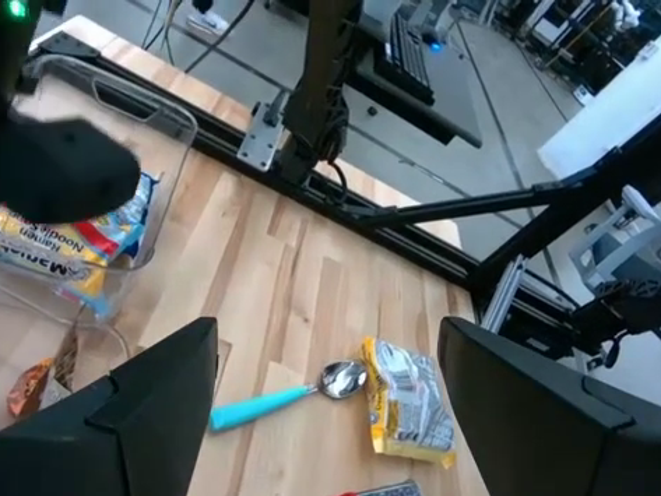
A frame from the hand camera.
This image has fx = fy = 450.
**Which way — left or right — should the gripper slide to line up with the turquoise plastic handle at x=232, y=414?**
left

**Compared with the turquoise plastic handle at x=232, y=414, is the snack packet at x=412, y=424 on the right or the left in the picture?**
right

